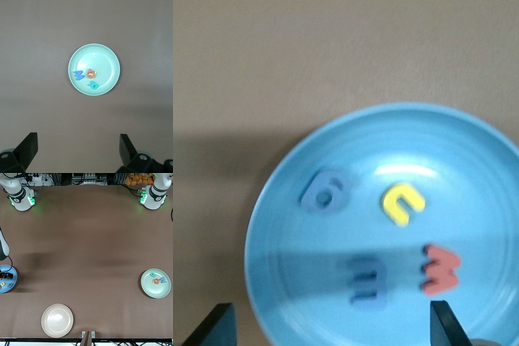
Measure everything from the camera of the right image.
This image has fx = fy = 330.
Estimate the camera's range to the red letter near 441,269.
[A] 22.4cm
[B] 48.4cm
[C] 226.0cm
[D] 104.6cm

A

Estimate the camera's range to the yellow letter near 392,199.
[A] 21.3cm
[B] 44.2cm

A

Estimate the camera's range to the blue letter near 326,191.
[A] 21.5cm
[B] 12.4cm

A

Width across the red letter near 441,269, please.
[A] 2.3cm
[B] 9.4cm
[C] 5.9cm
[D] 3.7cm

A

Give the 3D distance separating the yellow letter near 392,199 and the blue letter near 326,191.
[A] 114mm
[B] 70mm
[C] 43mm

C

